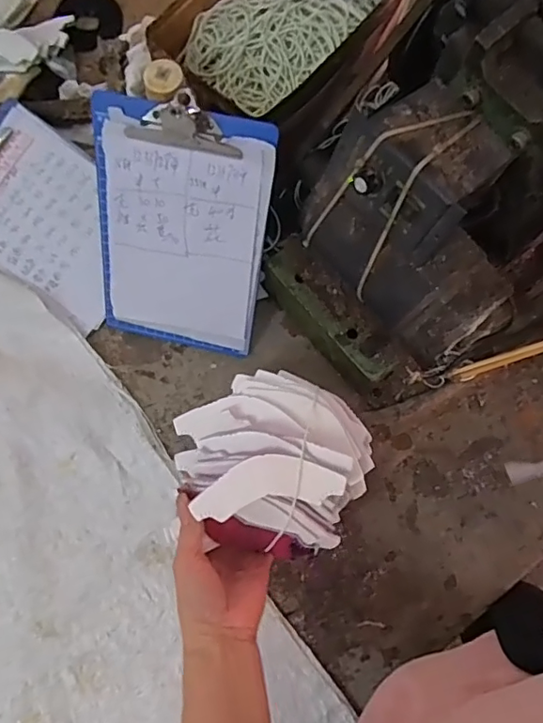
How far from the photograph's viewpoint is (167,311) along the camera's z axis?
0.52 metres

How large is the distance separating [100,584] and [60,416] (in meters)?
0.16

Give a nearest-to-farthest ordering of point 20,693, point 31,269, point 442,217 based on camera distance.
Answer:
1. point 442,217
2. point 20,693
3. point 31,269

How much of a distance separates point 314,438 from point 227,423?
0.07 m

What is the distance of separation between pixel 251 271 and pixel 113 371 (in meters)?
0.18

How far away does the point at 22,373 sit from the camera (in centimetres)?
52.5

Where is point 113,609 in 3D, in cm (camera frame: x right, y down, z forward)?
(-14.3, 22.4, 48.5)

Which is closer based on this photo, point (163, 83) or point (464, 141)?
point (464, 141)

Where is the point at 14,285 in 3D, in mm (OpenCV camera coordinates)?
(-261, -77, 546)

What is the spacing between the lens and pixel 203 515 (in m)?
0.41

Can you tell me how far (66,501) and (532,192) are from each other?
0.47 meters

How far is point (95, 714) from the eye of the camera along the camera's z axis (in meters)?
0.47

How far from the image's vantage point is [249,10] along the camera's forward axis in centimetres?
49.5

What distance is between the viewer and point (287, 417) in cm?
44.2

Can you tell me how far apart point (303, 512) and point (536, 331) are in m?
0.31

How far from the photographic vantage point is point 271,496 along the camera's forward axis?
0.41m

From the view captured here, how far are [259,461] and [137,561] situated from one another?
176mm

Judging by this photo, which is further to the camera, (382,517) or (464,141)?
(382,517)

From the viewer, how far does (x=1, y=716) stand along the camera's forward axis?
1.529 ft

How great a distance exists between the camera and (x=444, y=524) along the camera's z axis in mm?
502

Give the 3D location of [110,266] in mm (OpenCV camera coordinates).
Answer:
(-151, -89, 504)

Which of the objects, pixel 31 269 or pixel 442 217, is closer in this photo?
pixel 442 217

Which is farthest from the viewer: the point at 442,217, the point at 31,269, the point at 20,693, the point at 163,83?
the point at 31,269
